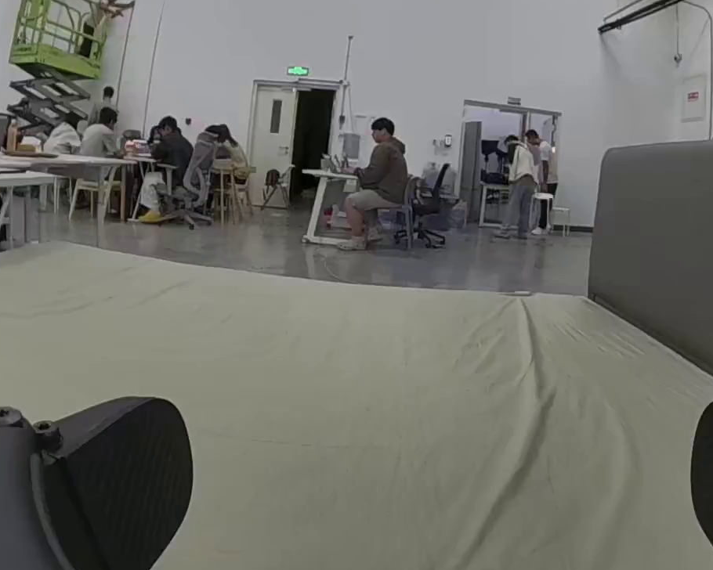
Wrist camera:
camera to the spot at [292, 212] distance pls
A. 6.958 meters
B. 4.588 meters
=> A
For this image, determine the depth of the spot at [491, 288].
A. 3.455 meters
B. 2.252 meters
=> A
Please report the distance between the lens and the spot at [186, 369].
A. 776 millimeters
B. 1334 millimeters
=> A
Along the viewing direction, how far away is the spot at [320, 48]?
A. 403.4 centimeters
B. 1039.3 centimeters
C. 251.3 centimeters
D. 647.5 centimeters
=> D
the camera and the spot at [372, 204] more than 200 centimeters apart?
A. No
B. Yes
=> B
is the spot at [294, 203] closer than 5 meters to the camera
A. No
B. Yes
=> A
